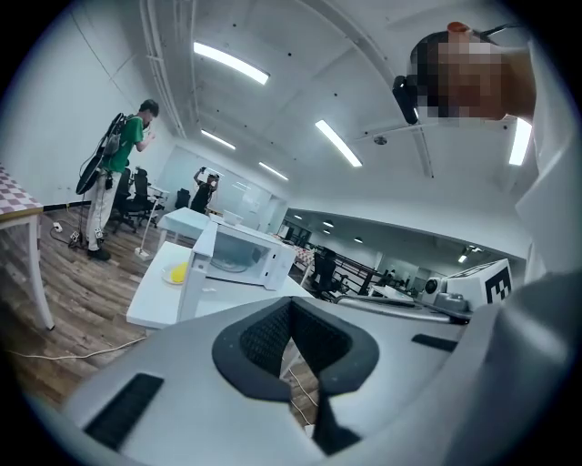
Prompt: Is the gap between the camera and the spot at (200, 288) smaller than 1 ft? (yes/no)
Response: Yes

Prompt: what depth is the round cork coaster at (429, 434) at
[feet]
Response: Not found

